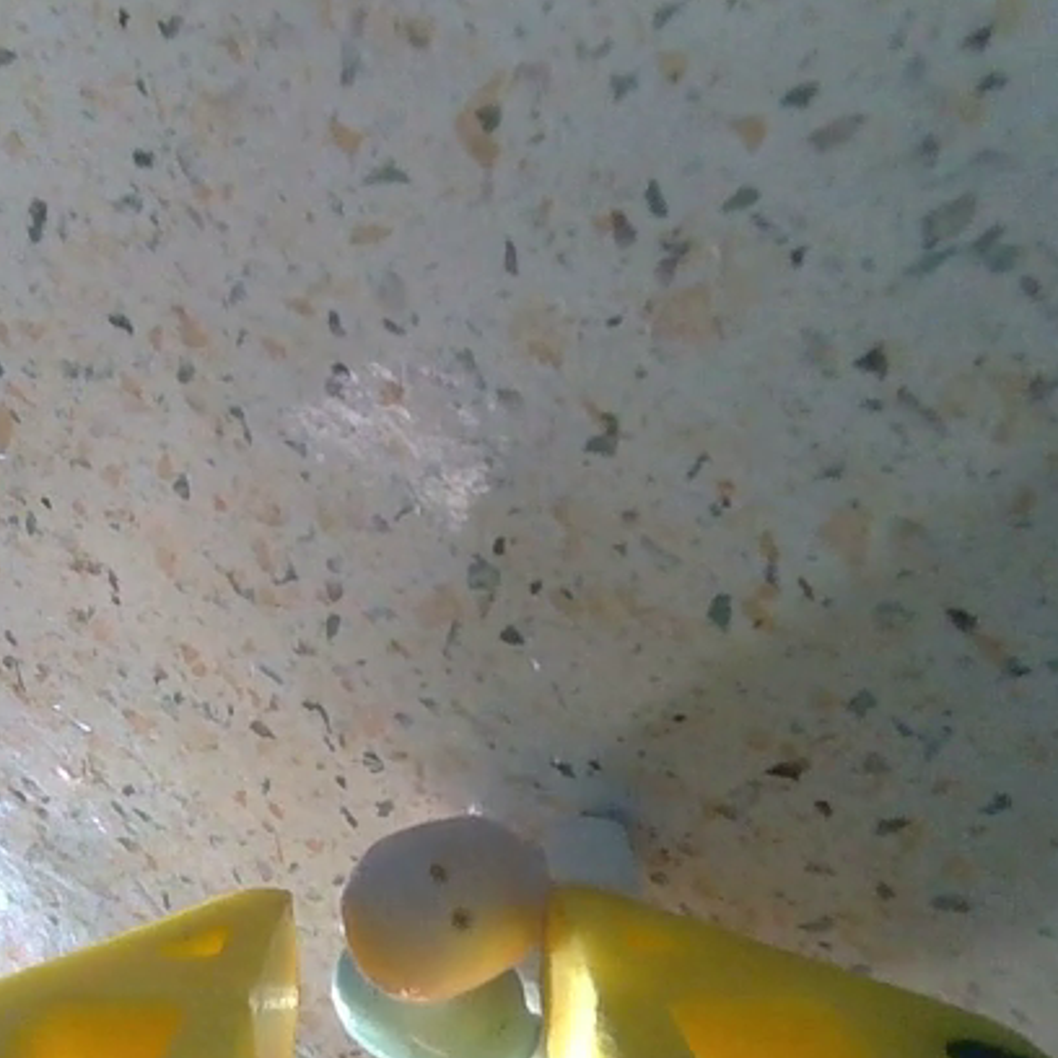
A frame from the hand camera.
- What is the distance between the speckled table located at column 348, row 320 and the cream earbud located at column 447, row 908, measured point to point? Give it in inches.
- ~2.0 in
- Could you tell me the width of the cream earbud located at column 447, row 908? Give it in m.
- ~0.019 m
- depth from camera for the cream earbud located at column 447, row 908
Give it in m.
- ~0.088 m
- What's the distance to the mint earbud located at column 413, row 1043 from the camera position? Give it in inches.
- ~3.7 in
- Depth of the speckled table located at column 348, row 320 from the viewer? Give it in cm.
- ~8.7 cm
